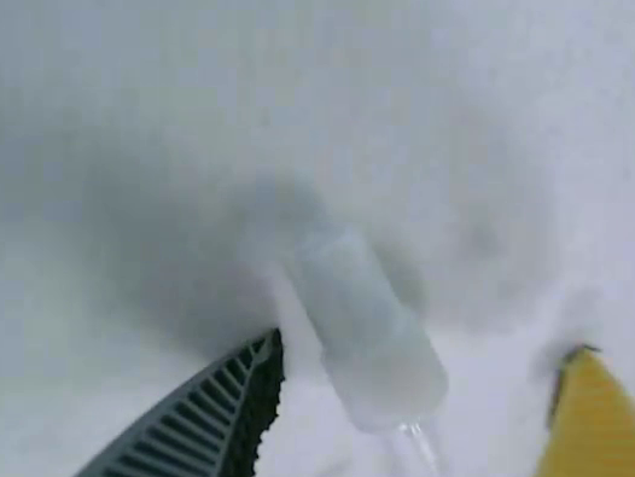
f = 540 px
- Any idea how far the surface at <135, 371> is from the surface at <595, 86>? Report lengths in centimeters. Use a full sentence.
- The segment joining the surface at <135, 371> and the surface at <595, 86> has a length of 13.1 cm.
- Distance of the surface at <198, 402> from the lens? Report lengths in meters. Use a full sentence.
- Along the camera's viewing axis, the surface at <198, 402> is 0.097 m out.
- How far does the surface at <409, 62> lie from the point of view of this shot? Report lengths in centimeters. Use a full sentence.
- The distance between the lens and the surface at <409, 62> is 11.9 cm.
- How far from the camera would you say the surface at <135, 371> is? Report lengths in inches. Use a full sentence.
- Relative to the camera, the surface at <135, 371> sits at a depth of 4.8 in.
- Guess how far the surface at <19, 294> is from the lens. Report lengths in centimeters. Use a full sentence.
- The depth of the surface at <19, 294> is 11.1 cm.
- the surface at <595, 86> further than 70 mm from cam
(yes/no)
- Yes.
